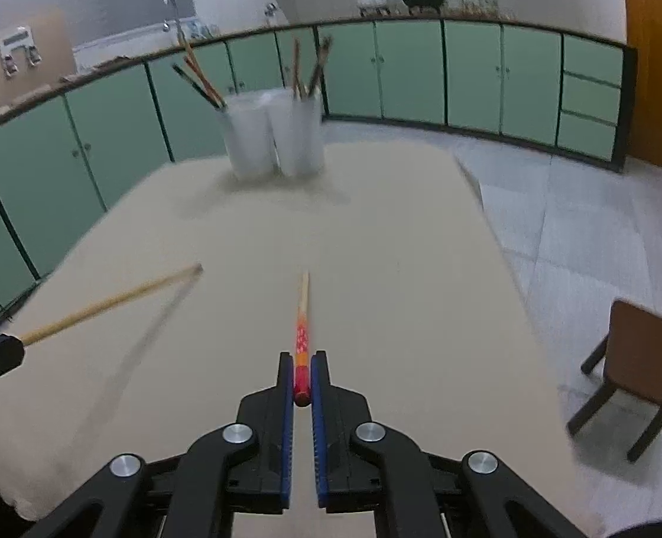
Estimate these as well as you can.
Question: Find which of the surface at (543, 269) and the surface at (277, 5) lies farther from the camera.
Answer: I think the surface at (277, 5).

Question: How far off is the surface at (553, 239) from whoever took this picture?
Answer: Its depth is about 1.20 meters.

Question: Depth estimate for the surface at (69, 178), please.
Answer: 1.23 meters, roughly.

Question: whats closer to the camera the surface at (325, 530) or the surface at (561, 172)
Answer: The surface at (325, 530), it seems.

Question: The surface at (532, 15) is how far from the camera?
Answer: The surface at (532, 15) sits about 1.74 meters away.

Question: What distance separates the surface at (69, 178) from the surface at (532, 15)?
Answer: Looks like 2.90 meters.

